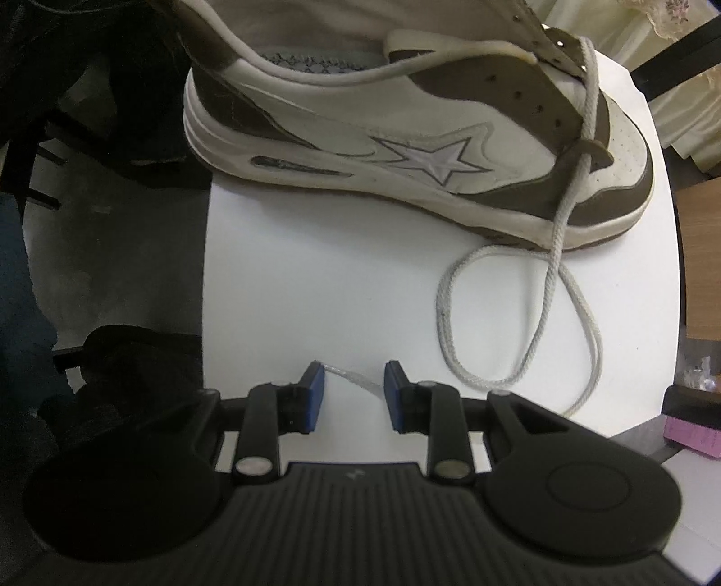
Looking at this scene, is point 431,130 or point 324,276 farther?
point 324,276

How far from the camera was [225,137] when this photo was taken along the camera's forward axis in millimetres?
129

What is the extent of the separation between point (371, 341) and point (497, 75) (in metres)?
0.13

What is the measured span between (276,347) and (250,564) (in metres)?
0.14

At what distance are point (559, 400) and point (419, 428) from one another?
0.13m

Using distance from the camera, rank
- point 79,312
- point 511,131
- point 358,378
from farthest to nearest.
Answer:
point 79,312 > point 358,378 > point 511,131

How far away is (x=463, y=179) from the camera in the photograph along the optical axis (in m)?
0.13

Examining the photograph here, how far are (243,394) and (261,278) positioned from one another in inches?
2.44

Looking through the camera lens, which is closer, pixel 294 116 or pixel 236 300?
pixel 294 116

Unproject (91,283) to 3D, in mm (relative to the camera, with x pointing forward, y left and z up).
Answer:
(657, 659, 18)

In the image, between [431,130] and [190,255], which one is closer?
[431,130]

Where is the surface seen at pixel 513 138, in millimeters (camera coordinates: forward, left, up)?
(99, -56, 53)

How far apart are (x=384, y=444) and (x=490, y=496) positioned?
0.13 m

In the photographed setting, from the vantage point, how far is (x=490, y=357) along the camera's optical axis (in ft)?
0.55

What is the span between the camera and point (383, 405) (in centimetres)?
16.6

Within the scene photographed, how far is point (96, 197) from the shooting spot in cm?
66.8

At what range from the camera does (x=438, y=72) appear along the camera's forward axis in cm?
7.9

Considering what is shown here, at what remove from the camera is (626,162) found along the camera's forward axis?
0.407ft

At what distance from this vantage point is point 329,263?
169 mm

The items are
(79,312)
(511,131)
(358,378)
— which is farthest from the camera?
(79,312)

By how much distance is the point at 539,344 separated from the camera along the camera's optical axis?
0.555ft

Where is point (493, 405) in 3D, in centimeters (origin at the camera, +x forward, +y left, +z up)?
(8.0, -3.7, -3.0)

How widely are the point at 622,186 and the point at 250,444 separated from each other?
0.19m
